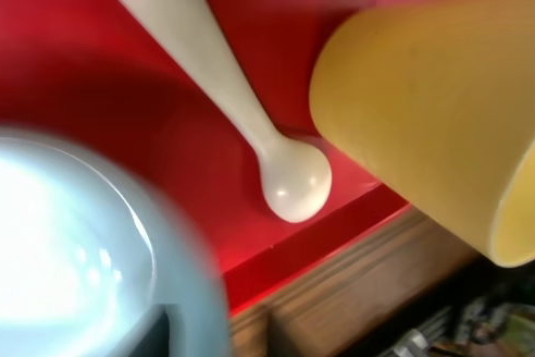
[request] For alignment with the white spoon, how should the TCP move sideways and vertically in the tool frame? Answer in millimeters. Positive means right and up.
[reply] (-11, 73)
[request] Given the gripper's current pointing direction, how far ahead of the fingertips is the white spoon? Answer in millimeters.
[reply] 43
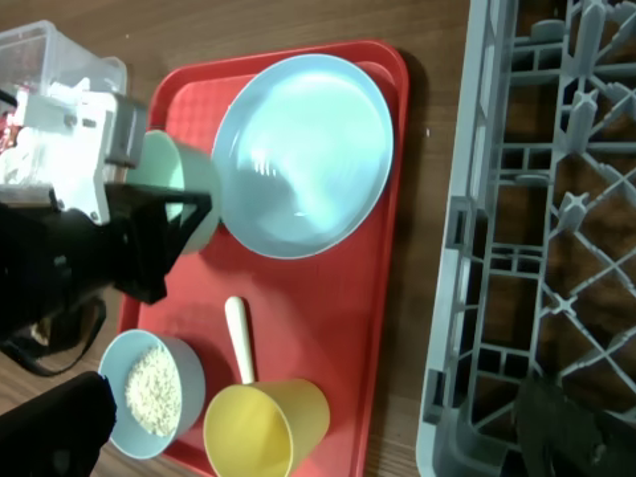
[request] For alignment with the light-blue bowl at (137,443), how should the TCP move sideways and vertically in the tool frame? Answer in millimeters. Count right and up as positive.
[reply] (-174, -291)
[request] Given the gripper's current pointing direction, how far ahead of the fingertips is the light-blue bowl? Answer in millimeters.
[reply] 228
